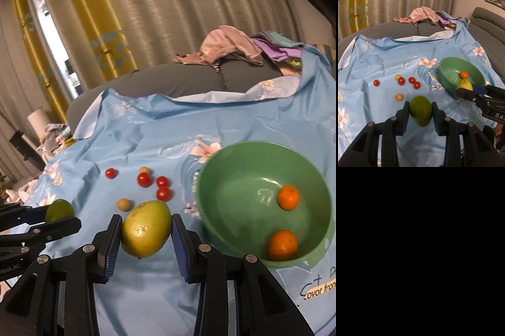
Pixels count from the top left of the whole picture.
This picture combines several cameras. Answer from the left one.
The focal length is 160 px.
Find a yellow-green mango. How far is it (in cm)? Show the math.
Pixel: (146, 229)
Edges: (127, 215), (166, 241)
Span in the image = √((166 − 127)² + (241 − 215)²) = 47 px
True span ≈ 3.2 cm
Distance from the camera = focal length × true span / span in the image = 160 × 3.2 / 47 = 10.9 cm
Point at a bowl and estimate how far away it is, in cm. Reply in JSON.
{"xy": [223, 168], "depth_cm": 24.2}
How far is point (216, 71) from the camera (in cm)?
47.9
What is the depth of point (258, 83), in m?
0.409
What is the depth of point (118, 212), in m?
0.316
